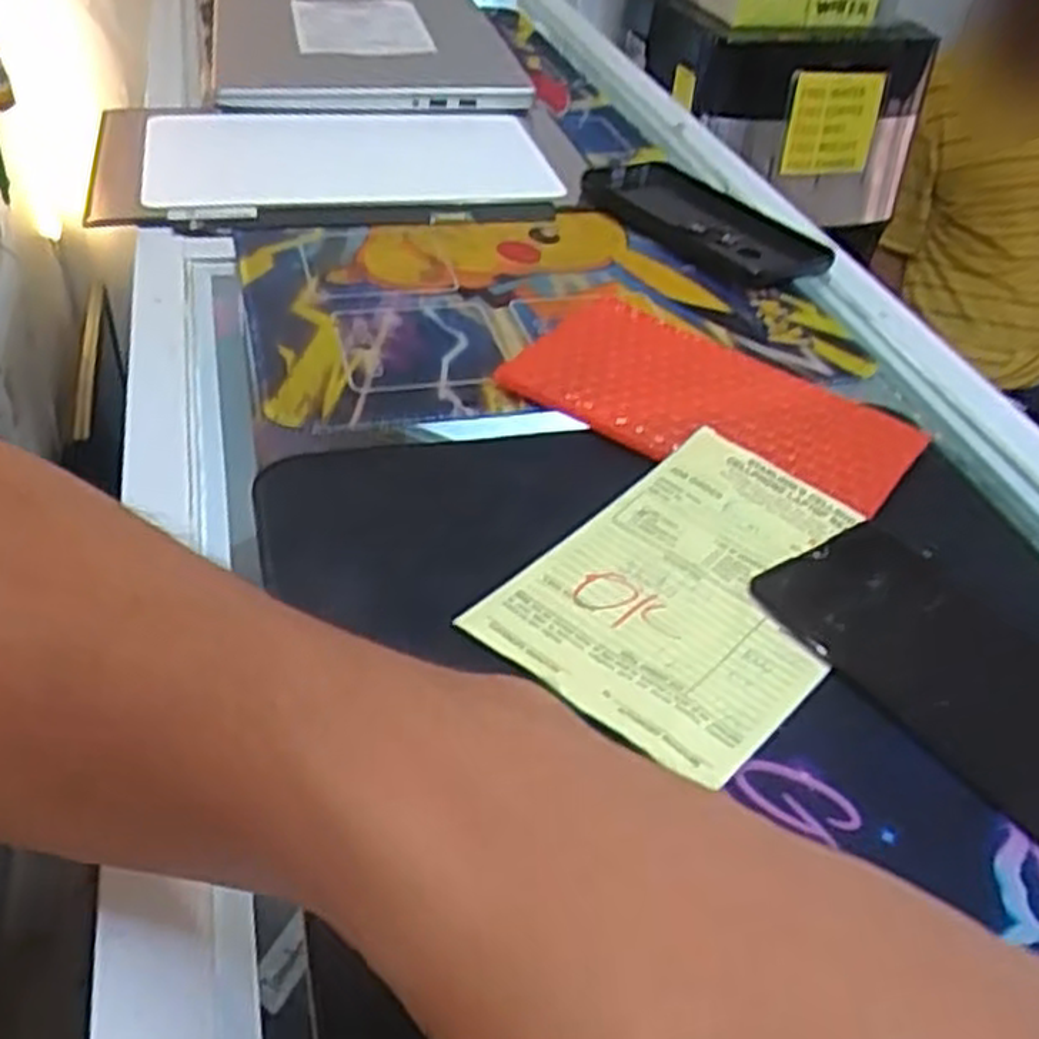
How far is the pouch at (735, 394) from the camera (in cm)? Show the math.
Endpoints: (538, 340), (895, 488)
True size: about 17.4 cm
Size in the image = sqrt((895 - 538)^2 + (488 - 340)^2) = 386 px
Focal length: about 1020 px
Depth = focal length * true size / size in the image = 1020 * 17.4 / 386 = 46.0 cm
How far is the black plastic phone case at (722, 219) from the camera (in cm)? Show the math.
Endpoints: (591, 168), (803, 278)
True size: about 14.6 cm
Size in the image = sqrt((803 - 591)^2 + (278 - 168)^2) = 239 px
Depth = focal length * true size / size in the image = 1020 * 14.6 / 239 = 62.3 cm
